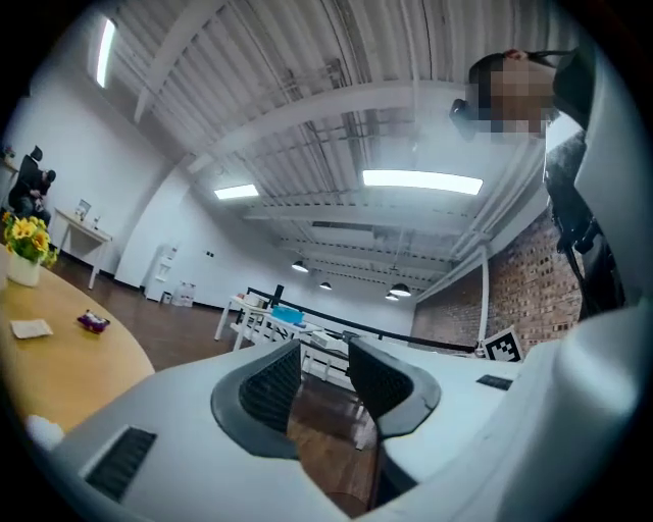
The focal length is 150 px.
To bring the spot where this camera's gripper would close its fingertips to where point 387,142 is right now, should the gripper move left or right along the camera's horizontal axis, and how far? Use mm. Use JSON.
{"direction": "right", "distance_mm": 694}

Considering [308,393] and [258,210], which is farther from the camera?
[258,210]

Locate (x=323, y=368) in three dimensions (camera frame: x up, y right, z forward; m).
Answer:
(-1.683, -0.026, 2.124)

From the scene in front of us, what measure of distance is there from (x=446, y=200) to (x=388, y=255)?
2.303m

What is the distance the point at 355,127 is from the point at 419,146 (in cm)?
75.3

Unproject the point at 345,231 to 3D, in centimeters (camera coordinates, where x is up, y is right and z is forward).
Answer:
(59.1, 40.3, 311.0)

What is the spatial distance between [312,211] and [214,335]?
9.405 feet

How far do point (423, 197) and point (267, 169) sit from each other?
2.585 metres

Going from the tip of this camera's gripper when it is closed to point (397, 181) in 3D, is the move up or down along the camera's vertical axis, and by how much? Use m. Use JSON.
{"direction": "up", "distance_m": 0.815}

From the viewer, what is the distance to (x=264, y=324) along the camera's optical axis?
5.861ft

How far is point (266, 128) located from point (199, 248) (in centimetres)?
312.2

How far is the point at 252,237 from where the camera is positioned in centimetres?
447.2

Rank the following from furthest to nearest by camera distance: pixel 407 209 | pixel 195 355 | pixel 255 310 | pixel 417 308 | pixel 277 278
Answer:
1. pixel 277 278
2. pixel 417 308
3. pixel 407 209
4. pixel 255 310
5. pixel 195 355

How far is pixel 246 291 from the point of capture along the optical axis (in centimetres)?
457.8

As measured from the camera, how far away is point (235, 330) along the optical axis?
271.0cm

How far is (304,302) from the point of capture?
233.12 inches

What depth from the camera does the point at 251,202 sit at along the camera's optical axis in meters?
3.573

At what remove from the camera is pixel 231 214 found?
366.9 cm

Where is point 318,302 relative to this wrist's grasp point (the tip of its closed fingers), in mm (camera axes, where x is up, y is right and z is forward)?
(-1567, -272, 5781)

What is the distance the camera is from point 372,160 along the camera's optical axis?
1.744m

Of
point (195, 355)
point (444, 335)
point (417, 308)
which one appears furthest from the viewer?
point (417, 308)

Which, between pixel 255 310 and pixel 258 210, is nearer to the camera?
pixel 255 310

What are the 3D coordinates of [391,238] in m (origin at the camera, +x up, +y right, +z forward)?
(0.476, 1.370, 3.070)

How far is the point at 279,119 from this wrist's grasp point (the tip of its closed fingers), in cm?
191.0

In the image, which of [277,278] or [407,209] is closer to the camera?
[407,209]

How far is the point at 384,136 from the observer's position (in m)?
1.387

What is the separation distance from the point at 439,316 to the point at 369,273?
8.147 ft
